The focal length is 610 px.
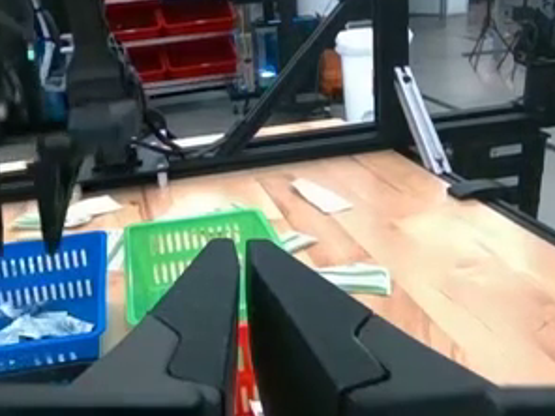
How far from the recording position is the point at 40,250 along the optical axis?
0.469 metres

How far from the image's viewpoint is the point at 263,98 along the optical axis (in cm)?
79.1

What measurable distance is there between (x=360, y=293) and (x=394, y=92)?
1.218 ft

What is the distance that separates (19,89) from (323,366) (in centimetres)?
33.7

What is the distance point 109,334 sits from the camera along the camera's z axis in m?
0.438

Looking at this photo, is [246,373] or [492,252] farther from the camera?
[492,252]

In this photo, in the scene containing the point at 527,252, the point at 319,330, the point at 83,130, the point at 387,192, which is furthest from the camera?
the point at 387,192

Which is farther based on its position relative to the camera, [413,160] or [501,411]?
[413,160]

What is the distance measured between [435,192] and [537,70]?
0.912 ft

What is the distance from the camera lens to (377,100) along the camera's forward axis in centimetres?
79.5

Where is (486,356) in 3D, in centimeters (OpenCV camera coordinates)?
(13.0, 9.4, 41.6)

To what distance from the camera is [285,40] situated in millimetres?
3640

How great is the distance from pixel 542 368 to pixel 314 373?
37.6 centimetres

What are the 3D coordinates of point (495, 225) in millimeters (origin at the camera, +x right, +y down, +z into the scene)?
(198, 15, 595)

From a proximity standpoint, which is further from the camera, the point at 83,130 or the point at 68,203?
the point at 68,203

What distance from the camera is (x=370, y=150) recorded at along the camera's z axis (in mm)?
813

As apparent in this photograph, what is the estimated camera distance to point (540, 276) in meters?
0.507

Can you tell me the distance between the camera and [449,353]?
1.380ft

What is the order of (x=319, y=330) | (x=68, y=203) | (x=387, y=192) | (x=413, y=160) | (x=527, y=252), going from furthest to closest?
(x=413, y=160) > (x=387, y=192) > (x=527, y=252) > (x=68, y=203) > (x=319, y=330)

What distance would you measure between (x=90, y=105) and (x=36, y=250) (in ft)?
0.545

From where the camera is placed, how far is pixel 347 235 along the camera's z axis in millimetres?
584

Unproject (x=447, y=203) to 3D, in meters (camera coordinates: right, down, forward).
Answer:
(0.168, -0.006, 0.646)

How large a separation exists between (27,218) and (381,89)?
1.514 ft
